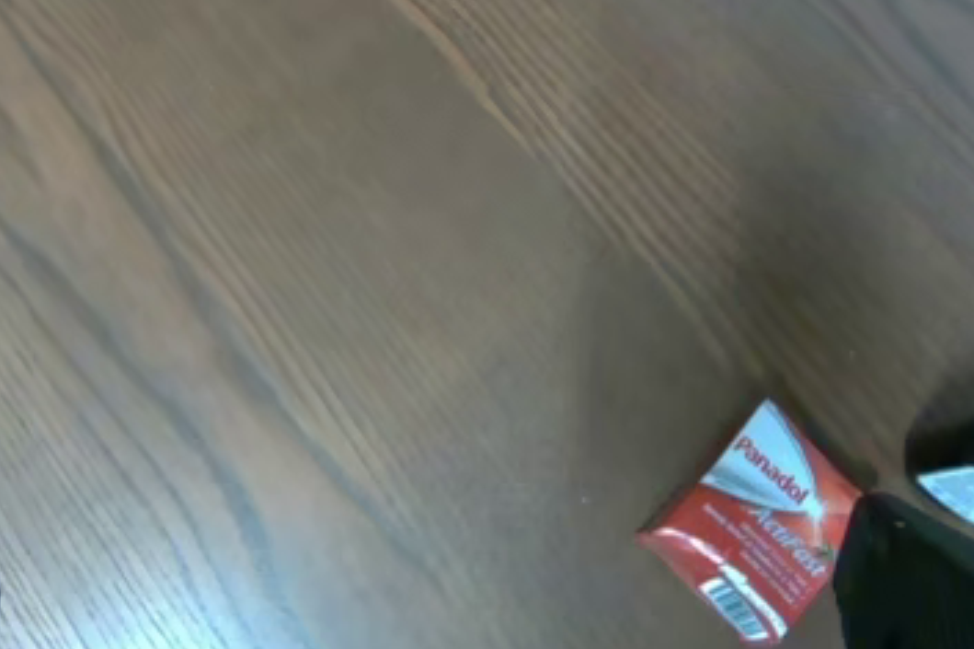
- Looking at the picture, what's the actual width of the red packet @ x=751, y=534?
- Approximately 84 millimeters
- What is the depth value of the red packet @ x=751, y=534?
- Approximately 397 millimeters
